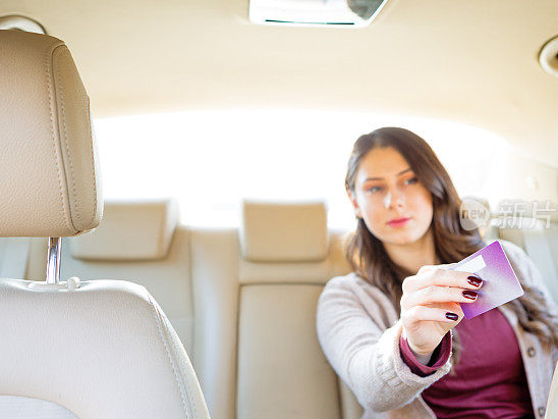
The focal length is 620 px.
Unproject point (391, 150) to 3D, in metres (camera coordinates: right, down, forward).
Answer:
(0.33, -0.17, 1.83)

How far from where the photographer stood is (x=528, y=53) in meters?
1.92

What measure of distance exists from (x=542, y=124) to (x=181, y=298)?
1472mm

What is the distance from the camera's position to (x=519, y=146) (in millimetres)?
2504

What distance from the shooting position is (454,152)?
2.58 metres

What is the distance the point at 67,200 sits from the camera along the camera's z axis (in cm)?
95

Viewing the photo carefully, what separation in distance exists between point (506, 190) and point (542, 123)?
0.38 meters

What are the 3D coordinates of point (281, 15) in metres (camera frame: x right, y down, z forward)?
(0.01, -0.54, 1.71)

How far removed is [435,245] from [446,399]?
47cm

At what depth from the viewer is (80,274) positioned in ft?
7.05

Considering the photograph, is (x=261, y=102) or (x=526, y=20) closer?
(x=526, y=20)

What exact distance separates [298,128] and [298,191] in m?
0.39

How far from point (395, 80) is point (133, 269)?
113 cm

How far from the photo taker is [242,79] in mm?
2150

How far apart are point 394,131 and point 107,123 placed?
1.19 metres

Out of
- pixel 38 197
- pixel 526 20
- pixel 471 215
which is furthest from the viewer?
pixel 471 215

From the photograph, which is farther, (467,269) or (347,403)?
(347,403)

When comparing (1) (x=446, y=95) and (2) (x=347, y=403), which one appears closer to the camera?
(2) (x=347, y=403)

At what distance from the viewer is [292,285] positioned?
2.07 meters

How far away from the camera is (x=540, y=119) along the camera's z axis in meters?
2.29

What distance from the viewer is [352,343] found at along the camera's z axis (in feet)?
5.07

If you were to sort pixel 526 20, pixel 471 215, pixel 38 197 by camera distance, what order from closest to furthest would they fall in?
pixel 38 197 → pixel 526 20 → pixel 471 215

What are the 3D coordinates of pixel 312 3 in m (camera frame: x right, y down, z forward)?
(0.09, -0.55, 1.65)
